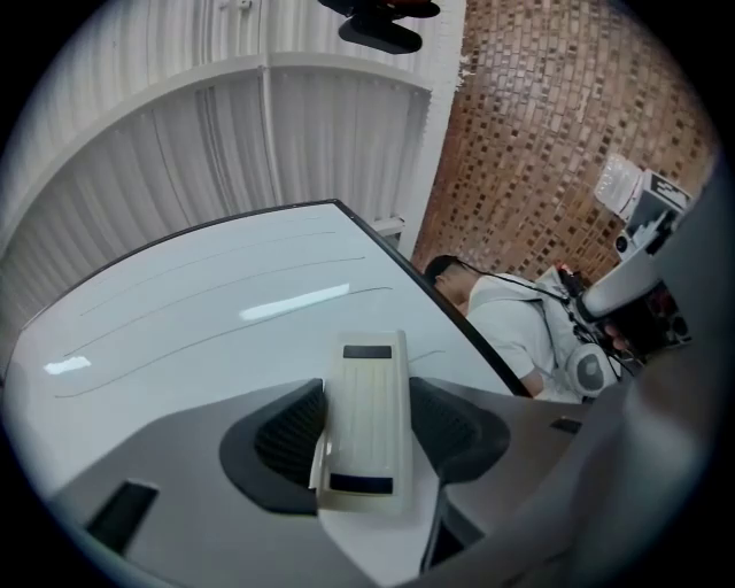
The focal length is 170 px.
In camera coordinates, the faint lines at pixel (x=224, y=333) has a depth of 13.8 cm.
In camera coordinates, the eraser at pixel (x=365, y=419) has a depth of 8.3 cm.
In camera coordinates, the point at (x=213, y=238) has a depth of 27.1 cm.
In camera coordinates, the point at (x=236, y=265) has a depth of 22.5 cm.
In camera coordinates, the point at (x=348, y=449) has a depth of 7.4 cm.
